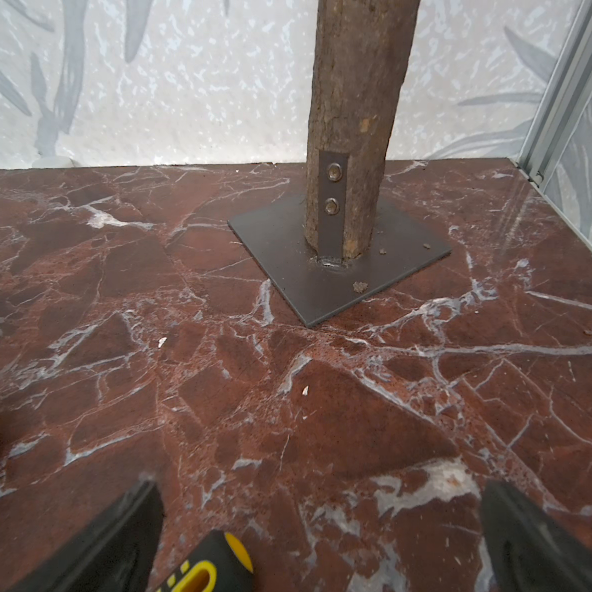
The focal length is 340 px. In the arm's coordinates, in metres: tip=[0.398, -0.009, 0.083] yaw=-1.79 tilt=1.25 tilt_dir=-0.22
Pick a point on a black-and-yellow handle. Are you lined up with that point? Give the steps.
Black-and-yellow handle: pixel (209, 571)
Spot straight below the gripper: (322, 556)
Gap right in the picture ≈ -0.042 m
Gap up in the picture ≈ -0.009 m
Picture right, in the arm's axes = (cos(yaw), sin(yaw)) = (cos(-1.79), sin(-1.79)) = (-0.217, -0.976)
Picture up, in the arm's axes = (-sin(yaw), cos(yaw)) = (0.976, -0.217)
Move = gap right × picture right + gap up × picture up = -0.042 × (-0.217, -0.976) + (-0.009) × (0.976, -0.217) = (0.000, 0.043) m
Goal = tip + move = (0.398, -0.009) + (0.000, 0.043) = (0.398, 0.034) m
Length of the move = √(0.000² + 0.043²) = 0.043 m
Lined up (within 0.02 m)? 0.043 ≥ 0.02, so no
